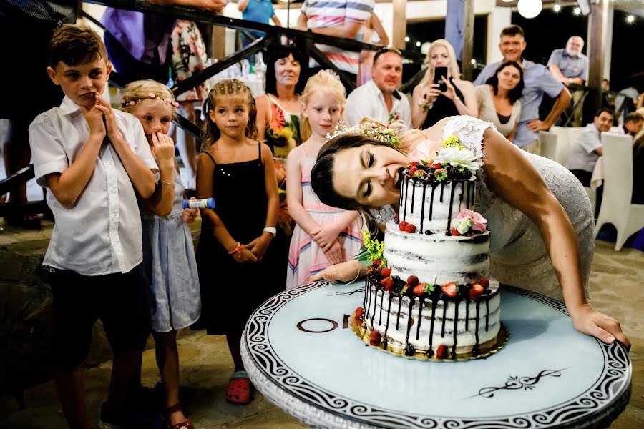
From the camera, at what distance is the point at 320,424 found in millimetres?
1152

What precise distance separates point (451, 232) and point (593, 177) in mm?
5955

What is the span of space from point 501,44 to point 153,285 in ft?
13.4

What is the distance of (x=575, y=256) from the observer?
1.67 m

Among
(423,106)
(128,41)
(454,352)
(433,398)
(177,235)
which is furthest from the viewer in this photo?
(423,106)

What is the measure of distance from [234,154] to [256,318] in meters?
1.46

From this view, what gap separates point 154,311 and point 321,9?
3.00 meters

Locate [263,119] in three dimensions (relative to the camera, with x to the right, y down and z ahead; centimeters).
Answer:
(-38, -62, 347)

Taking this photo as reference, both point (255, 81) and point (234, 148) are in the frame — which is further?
point (255, 81)

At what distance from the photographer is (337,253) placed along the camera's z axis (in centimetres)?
278

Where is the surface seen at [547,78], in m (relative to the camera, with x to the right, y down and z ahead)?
(2.36, -1.43, 5.60)

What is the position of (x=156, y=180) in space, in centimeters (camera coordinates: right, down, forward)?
(-74, -15, 239)

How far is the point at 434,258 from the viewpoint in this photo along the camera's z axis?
1.44 m

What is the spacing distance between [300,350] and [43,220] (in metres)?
2.51

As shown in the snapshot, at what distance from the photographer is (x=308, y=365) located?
1.35 meters

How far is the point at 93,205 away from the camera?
2.11 m

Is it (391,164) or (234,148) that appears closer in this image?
(391,164)

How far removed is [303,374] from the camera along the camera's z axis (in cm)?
129

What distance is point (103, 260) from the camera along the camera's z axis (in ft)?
6.99

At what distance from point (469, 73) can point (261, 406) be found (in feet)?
14.6

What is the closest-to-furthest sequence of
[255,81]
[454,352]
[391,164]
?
[454,352]
[391,164]
[255,81]

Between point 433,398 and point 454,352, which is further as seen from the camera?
point 454,352

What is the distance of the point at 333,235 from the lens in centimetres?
274
